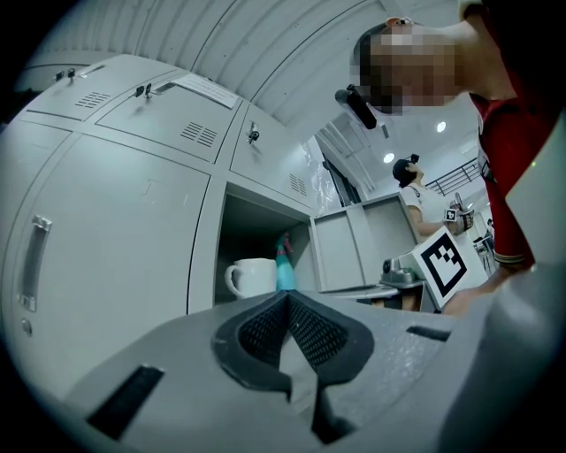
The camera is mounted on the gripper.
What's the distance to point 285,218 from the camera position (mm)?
368 mm

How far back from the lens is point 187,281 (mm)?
134 mm

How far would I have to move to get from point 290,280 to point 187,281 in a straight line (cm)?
30.9 cm

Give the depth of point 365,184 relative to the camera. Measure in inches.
203.2 in

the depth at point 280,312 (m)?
0.093 m

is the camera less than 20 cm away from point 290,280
no

